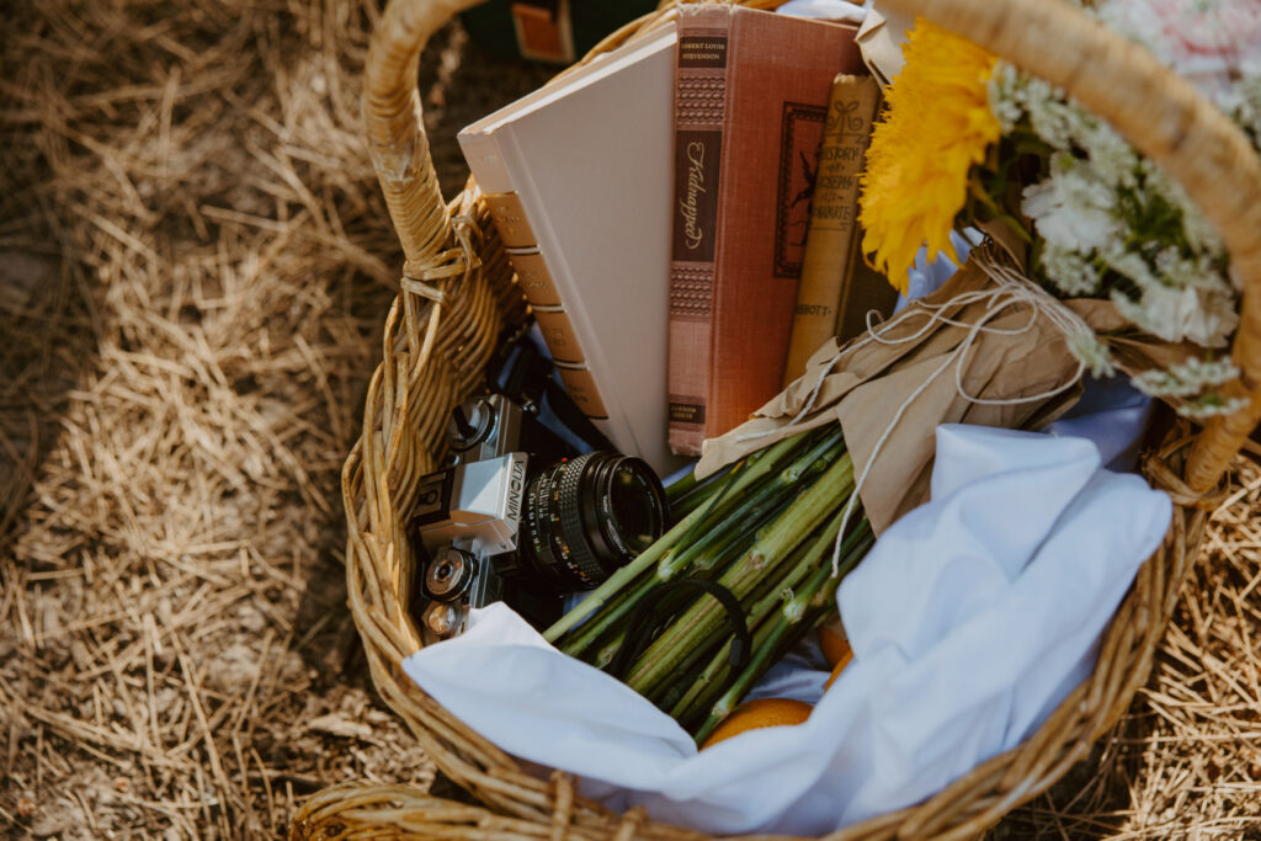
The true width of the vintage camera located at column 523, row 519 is 12 cm.
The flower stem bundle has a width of 9 cm.
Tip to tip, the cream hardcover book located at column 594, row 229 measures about 19 cm.
